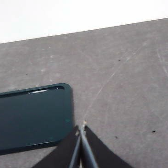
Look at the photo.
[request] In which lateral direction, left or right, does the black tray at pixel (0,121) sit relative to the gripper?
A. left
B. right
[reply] A. left
